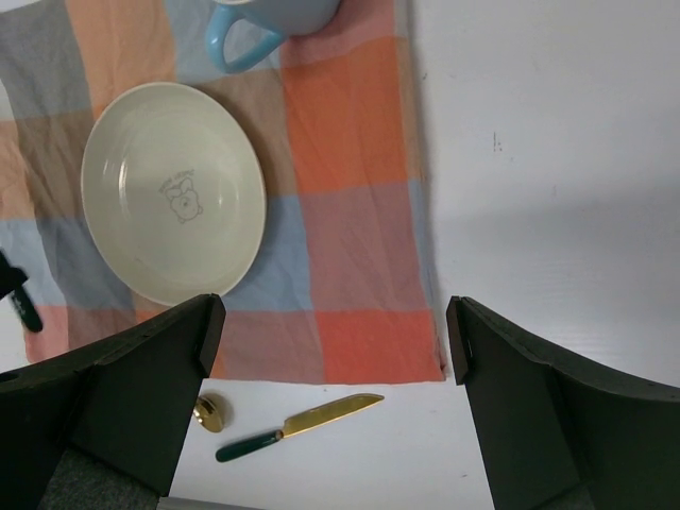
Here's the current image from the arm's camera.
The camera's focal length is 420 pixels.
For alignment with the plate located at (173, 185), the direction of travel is left.
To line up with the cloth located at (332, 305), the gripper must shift left.
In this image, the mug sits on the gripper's left.
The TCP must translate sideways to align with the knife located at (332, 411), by 0.011 metres to the left.
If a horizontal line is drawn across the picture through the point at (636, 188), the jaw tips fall below it.
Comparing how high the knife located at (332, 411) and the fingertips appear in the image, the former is lower.
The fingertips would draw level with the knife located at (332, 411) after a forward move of 0.054 metres.
